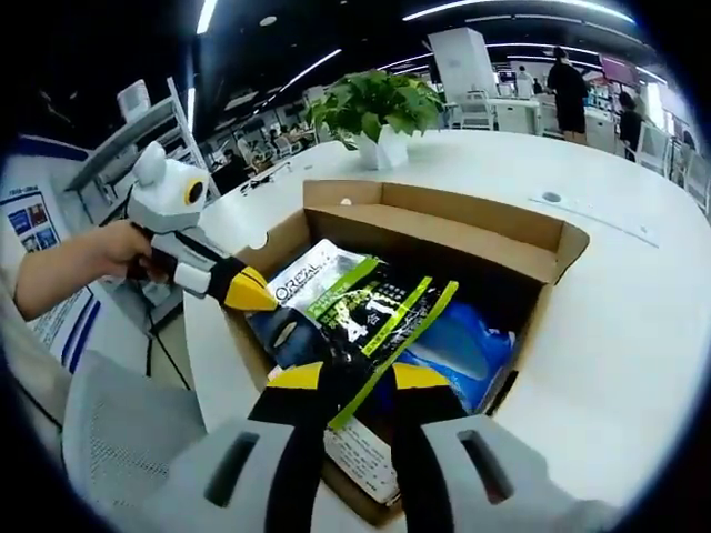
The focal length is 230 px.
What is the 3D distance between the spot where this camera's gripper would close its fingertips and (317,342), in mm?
45

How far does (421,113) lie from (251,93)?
19.838ft

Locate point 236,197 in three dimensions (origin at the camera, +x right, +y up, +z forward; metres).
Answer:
(-0.641, 0.351, 1.104)

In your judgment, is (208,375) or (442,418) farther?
(208,375)

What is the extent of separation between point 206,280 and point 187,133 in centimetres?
231.9

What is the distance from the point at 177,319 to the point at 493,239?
8.201 feet

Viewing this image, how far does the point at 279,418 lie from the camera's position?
2.38 inches

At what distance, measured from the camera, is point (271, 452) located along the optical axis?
45 mm

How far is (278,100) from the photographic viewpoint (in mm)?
4972

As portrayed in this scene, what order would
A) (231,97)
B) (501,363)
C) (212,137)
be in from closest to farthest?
(501,363) → (231,97) → (212,137)

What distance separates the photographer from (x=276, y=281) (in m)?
0.219

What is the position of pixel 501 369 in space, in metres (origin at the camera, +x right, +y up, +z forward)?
(0.084, -0.062, 0.106)

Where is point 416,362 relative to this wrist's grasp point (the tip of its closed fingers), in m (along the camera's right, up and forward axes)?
(0.026, -0.006, 0.004)

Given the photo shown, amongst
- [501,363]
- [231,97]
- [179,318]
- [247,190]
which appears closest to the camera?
[501,363]

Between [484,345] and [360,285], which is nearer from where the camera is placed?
[484,345]

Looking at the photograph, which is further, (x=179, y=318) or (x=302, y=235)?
(x=179, y=318)

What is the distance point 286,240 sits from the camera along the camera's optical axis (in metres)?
0.298

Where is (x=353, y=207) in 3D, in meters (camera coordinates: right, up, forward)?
(-0.003, 0.082, 0.339)

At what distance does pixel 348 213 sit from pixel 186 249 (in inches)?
7.15

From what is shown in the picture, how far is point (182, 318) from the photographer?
5.745ft

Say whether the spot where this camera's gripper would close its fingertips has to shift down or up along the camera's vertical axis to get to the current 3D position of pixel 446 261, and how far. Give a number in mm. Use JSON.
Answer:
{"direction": "up", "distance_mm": 56}

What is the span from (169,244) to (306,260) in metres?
0.135

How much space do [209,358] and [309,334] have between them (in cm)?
21.2

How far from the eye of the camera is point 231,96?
151.58 inches

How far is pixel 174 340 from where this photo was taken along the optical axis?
4.941 feet

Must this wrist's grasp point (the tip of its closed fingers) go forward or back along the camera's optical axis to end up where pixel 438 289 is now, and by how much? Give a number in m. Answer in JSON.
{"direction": "forward", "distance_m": 0.026}

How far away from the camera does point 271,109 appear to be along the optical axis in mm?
5052
